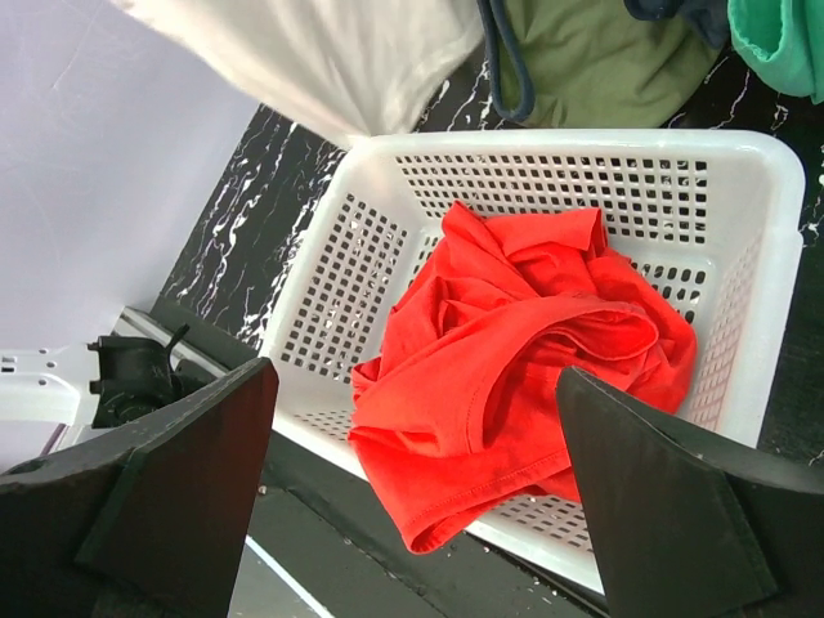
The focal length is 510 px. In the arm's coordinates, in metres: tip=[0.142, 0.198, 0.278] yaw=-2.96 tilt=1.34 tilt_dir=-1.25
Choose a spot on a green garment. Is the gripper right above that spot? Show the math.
Green garment: at (608, 70)
Where the gripper would land: (609, 471)
Gap right in the picture ≈ 0.059 m
Gap up in the picture ≈ 0.307 m
Picture right, in the arm's axes = (cos(yaw), sin(yaw)) = (cos(-2.96), sin(-2.96)) = (-0.984, -0.181)
Picture up, in the arm's axes = (-sin(yaw), cos(yaw)) = (0.181, -0.984)
Move = gap right * picture right + gap up * picture up = 0.059 * (-0.984, -0.181) + 0.307 * (0.181, -0.984) = (-0.002, -0.313) m
Goal = tip + move = (0.142, 0.198) + (-0.002, -0.313) = (0.140, -0.115) m
Length of the move = sqrt((-0.002)^2 + (-0.313)^2) = 0.313 m
Lined up (within 0.02 m)? 0.313 >= 0.02, so no
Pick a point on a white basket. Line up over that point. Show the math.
White basket: at (699, 205)
Where the gripper would land: (609, 471)
Gap right in the picture ≈ 0.094 m
Gap up in the picture ≈ 0.158 m
Picture right, in the arm's axes = (cos(yaw), sin(yaw)) = (cos(-2.96), sin(-2.96)) = (-0.984, -0.181)
Picture up, in the arm's axes = (-sin(yaw), cos(yaw)) = (0.181, -0.984)
Move = gap right * picture right + gap up * picture up = 0.094 * (-0.984, -0.181) + 0.158 * (0.181, -0.984) = (-0.064, -0.172) m
Goal = tip + move = (0.142, 0.198) + (-0.064, -0.172) = (0.078, 0.026) m
Length of the move = sqrt((-0.064)^2 + (-0.172)^2) = 0.184 m
Already lined up (within 0.02 m)? 0.184 >= 0.02, so no
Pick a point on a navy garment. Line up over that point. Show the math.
Navy garment: at (713, 22)
Where the gripper would land: (609, 471)
Gap right in the picture ≈ 0.131 m
Gap up in the picture ≈ 0.275 m
Picture right, in the arm's axes = (cos(yaw), sin(yaw)) = (cos(-2.96), sin(-2.96)) = (-0.984, -0.181)
Picture up, in the arm's axes = (-sin(yaw), cos(yaw)) = (0.181, -0.984)
Move = gap right * picture right + gap up * picture up = 0.131 * (-0.984, -0.181) + 0.275 * (0.181, -0.984) = (-0.079, -0.294) m
Goal = tip + move = (0.142, 0.198) + (-0.079, -0.294) = (0.063, -0.096) m
Length of the move = sqrt((-0.079)^2 + (-0.294)^2) = 0.304 m
Already lined up (within 0.02 m)? 0.304 >= 0.02, so no
